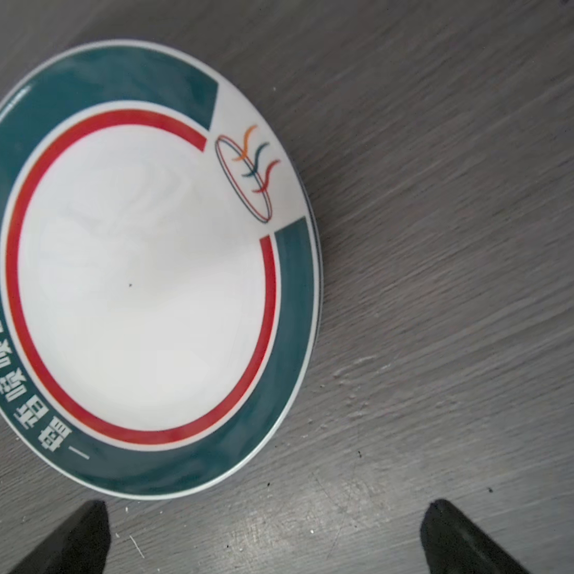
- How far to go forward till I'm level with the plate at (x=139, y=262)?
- ~114 mm.
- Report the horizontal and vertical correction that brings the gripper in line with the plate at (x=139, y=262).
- Left by 72 mm; up by 29 mm.
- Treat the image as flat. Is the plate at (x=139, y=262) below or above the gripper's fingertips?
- Above.
